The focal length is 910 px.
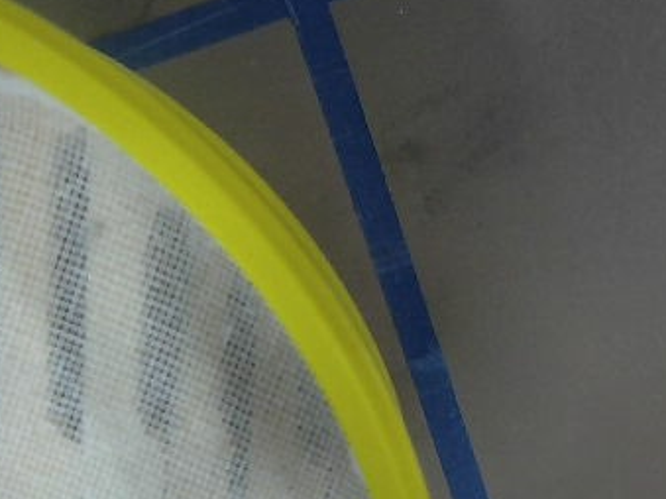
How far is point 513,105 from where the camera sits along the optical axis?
241 mm

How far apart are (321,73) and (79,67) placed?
0.125 meters

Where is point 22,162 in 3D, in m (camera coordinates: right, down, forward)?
(-0.053, -0.015, 0.158)

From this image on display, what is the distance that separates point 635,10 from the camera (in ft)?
0.784

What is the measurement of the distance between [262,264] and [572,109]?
5.89 inches

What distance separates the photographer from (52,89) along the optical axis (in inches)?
4.61

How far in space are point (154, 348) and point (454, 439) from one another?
0.119 meters

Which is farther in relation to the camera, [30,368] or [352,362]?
[30,368]

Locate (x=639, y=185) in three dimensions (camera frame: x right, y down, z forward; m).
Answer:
(0.084, -0.017, 0.248)

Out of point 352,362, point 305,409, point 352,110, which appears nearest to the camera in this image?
point 352,362

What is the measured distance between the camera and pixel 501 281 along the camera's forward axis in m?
0.249

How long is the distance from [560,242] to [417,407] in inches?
2.39

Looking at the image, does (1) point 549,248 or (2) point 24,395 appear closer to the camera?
(2) point 24,395

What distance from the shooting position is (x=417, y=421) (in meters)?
0.253

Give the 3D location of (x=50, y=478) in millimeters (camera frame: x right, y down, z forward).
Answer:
(-53, 43, 170)

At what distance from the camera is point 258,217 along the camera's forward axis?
4.61 inches

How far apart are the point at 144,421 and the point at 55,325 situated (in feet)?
0.078

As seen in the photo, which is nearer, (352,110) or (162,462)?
(162,462)

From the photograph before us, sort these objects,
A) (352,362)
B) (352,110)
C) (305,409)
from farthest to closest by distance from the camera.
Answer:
1. (352,110)
2. (305,409)
3. (352,362)

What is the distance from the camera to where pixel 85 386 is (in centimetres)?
16.7

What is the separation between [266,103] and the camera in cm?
23.5

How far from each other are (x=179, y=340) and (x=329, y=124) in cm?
9.2

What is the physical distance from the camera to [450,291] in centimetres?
24.8
